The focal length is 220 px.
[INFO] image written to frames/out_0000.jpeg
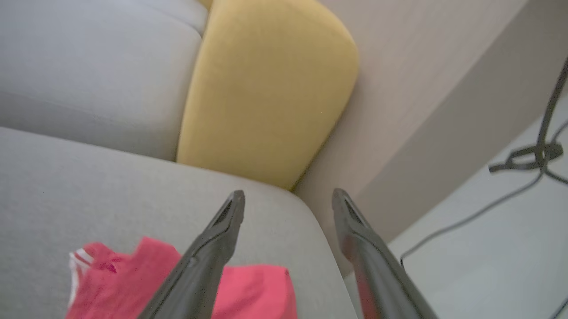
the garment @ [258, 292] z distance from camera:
23 centimetres
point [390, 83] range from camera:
41 centimetres
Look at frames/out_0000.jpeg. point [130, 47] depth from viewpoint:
64 centimetres
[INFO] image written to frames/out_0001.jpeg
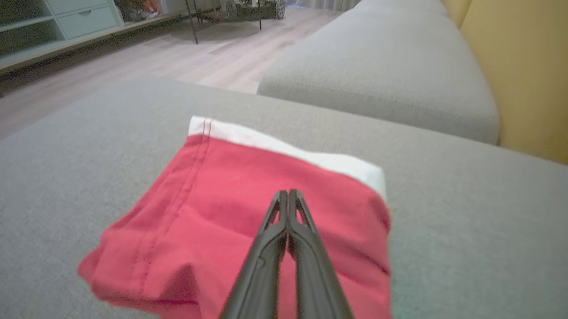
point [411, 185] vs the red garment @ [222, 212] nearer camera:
The red garment @ [222, 212]
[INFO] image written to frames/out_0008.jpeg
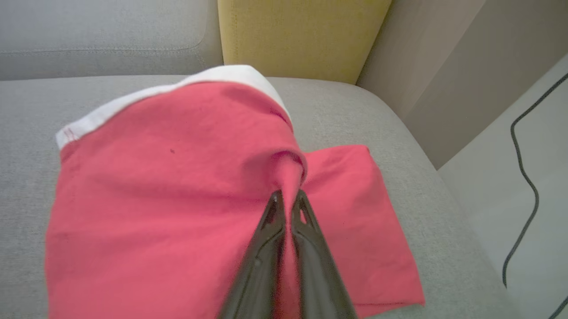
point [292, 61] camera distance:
46 centimetres
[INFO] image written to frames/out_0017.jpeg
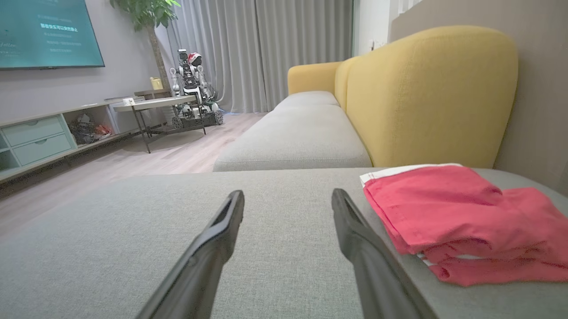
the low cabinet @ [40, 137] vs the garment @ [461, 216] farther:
The low cabinet
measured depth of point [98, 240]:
35 centimetres
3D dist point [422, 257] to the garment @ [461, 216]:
7 centimetres
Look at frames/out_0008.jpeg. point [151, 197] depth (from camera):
13 centimetres
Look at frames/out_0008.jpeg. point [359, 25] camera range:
43 centimetres
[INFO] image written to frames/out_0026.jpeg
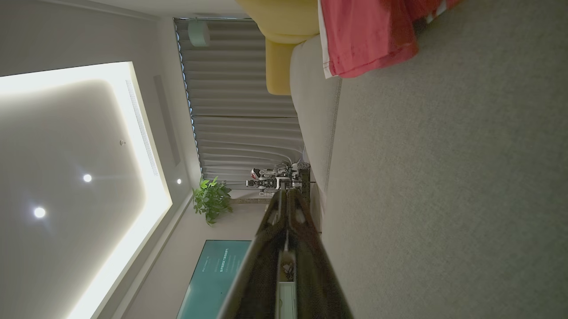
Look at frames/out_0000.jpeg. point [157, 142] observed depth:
51 centimetres
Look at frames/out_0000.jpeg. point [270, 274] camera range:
25 centimetres
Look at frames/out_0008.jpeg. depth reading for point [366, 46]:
47 centimetres
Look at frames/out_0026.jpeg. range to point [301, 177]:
326 centimetres
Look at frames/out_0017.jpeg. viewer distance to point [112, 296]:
26 centimetres
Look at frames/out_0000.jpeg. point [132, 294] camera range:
18 centimetres
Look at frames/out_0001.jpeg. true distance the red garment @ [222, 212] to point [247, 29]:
258 centimetres
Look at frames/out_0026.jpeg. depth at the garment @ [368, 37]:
18 centimetres
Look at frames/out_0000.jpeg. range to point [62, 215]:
22 centimetres
